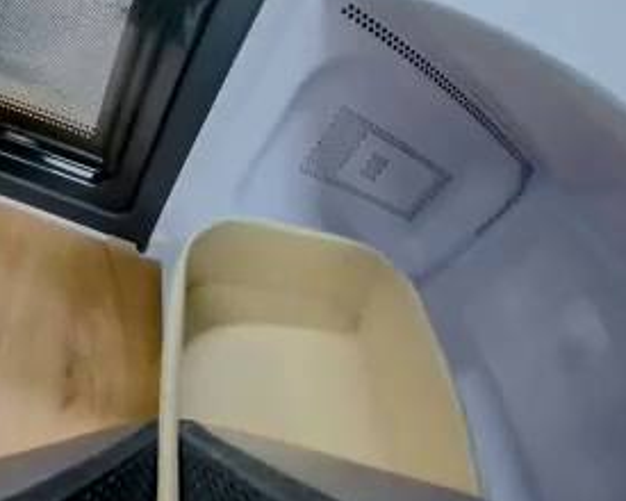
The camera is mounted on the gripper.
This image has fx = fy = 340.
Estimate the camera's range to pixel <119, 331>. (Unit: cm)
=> 18.3 centimetres
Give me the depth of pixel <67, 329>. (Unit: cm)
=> 16.1 centimetres
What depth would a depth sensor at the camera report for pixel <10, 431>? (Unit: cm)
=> 10.7 centimetres
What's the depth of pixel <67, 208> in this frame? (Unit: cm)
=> 19.4 centimetres
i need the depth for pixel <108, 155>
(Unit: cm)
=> 19.5 centimetres
